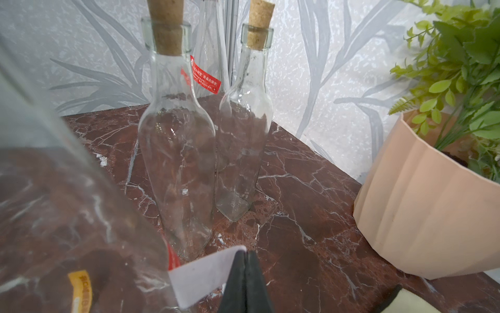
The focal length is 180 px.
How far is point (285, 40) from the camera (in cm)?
50.4
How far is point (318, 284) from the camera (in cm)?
24.9
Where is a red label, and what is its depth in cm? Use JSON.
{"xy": [204, 78], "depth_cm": 27.0}
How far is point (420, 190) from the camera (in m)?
0.212
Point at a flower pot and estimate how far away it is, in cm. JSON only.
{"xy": [427, 206], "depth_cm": 20.8}
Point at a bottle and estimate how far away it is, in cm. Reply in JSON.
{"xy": [245, 111], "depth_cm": 19.2}
